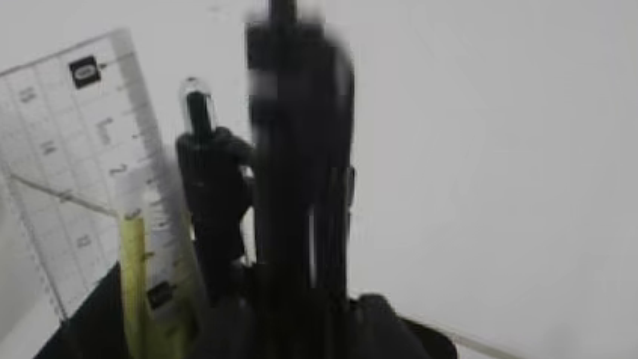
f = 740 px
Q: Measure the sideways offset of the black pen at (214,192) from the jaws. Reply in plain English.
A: 0.015 meters to the left, more or less.
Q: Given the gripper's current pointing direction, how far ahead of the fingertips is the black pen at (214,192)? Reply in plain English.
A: Roughly 0.029 meters ahead of the tips.
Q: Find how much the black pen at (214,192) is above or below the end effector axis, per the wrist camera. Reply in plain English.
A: Looks like 0.009 meters up.
